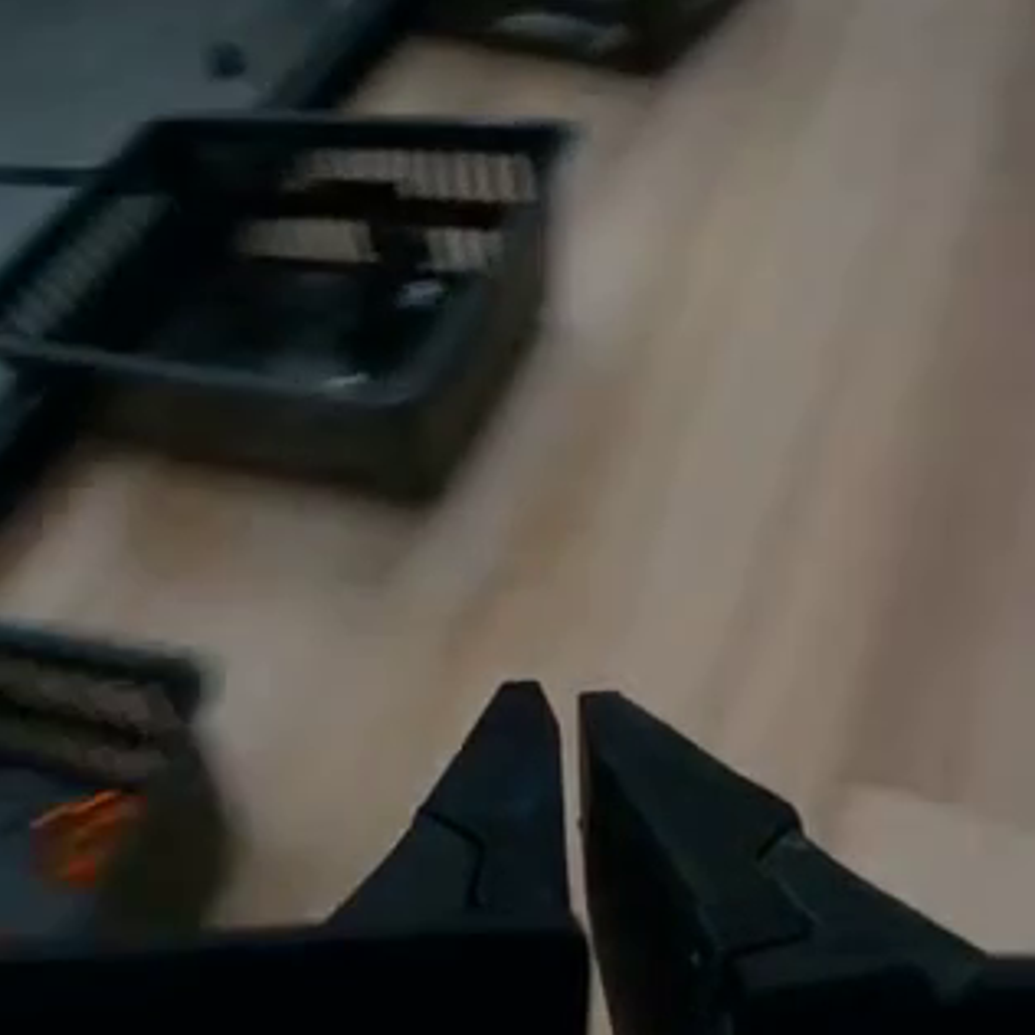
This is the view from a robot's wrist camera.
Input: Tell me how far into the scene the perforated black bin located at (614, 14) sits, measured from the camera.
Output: 37.9cm
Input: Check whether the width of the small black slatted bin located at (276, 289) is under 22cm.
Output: Yes
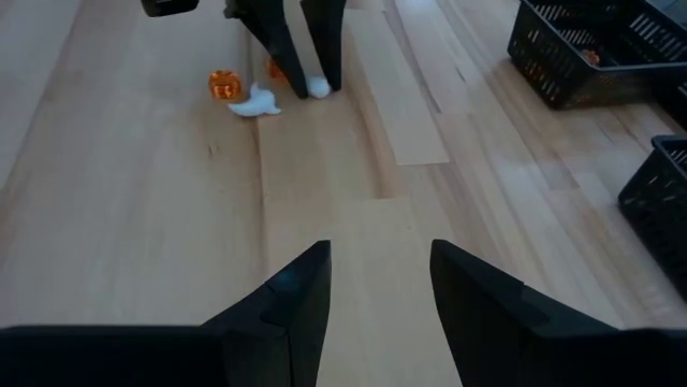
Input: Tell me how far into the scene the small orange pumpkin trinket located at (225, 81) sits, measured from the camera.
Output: 25.6cm
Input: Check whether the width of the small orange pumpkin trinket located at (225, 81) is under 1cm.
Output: No
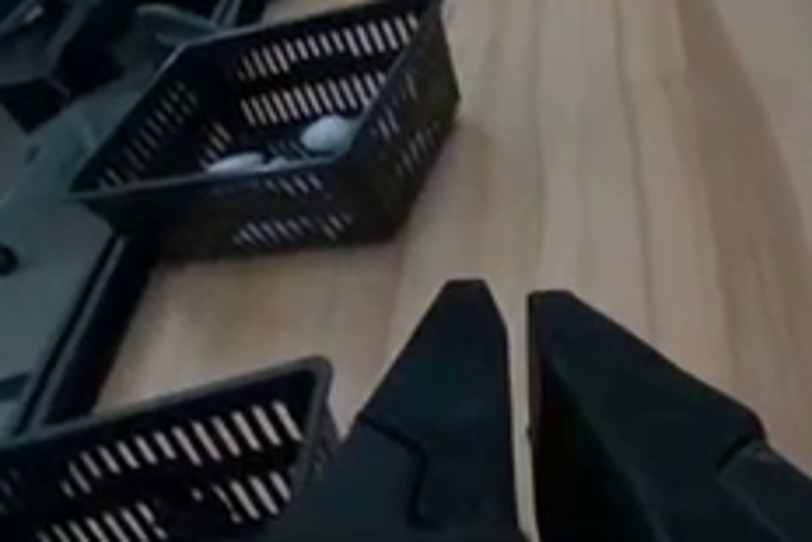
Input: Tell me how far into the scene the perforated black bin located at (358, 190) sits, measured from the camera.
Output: 42.1cm
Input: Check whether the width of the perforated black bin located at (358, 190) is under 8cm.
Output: No
